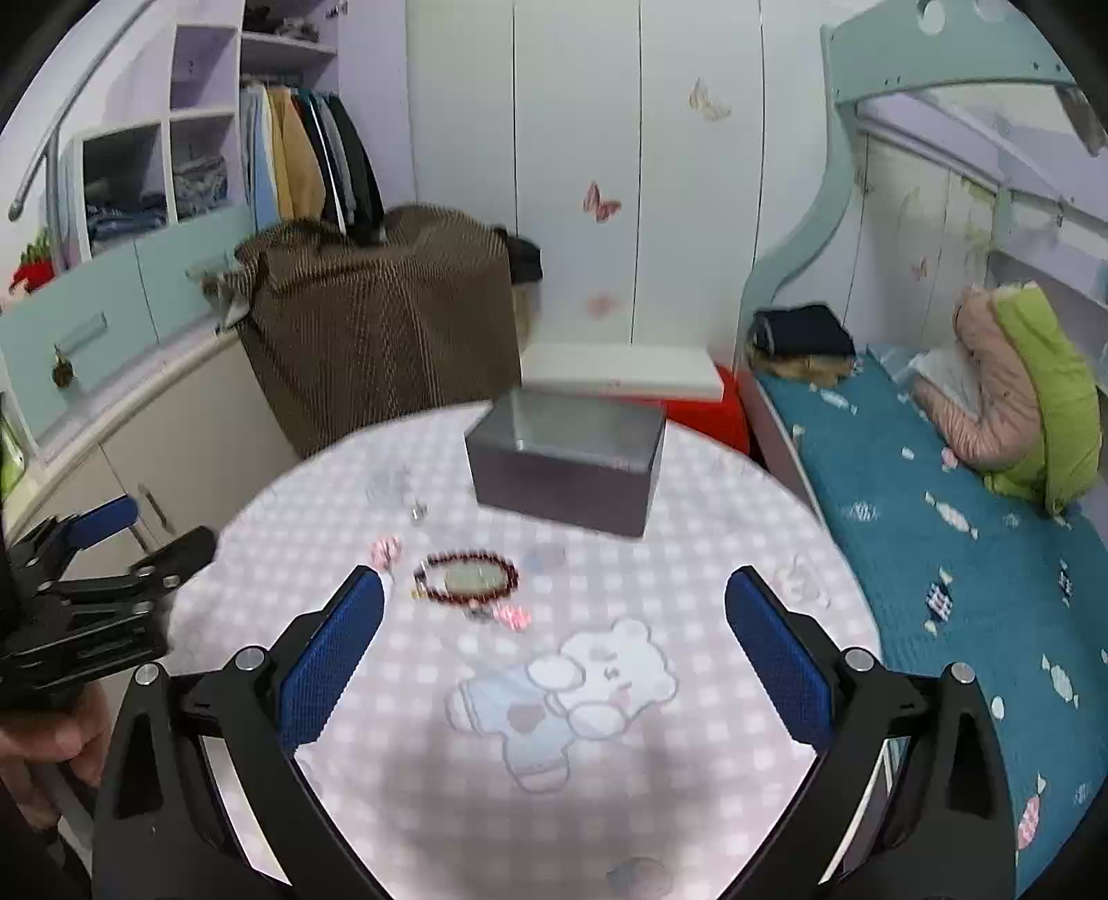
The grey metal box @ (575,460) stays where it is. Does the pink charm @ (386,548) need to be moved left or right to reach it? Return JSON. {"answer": "right"}
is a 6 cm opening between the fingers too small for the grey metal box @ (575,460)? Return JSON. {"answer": true}
